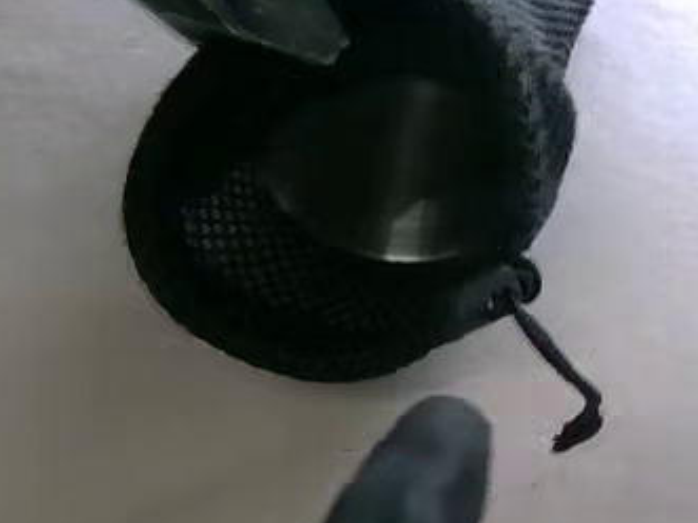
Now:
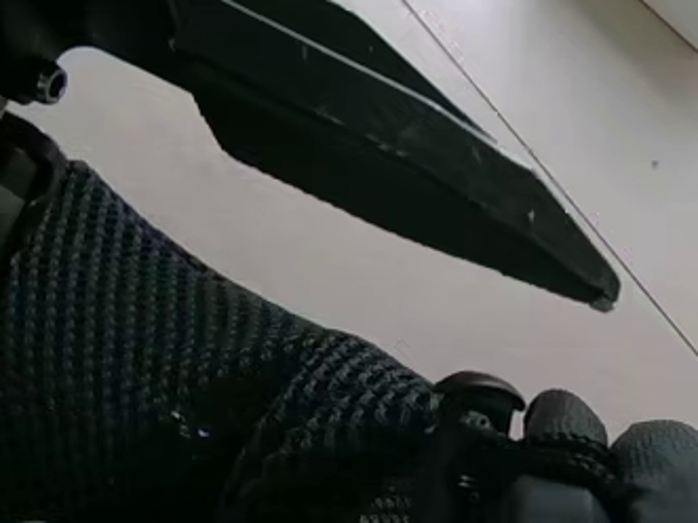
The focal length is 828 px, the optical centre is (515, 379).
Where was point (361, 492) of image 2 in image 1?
moved
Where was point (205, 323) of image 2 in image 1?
moved
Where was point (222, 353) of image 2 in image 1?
moved
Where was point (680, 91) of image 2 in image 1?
out of view
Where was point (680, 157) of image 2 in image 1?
out of view
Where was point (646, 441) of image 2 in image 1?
on the gripper
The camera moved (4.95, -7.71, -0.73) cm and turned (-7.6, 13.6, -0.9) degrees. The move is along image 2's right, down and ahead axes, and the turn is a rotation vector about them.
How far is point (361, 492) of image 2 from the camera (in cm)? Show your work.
Match in image 1: it moved, so can't triangulate
Depth by eye ≈ 11.6 cm
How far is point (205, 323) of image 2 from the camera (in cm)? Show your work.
Match in image 1: it moved, so can't triangulate
Depth by eye ≈ 12.6 cm
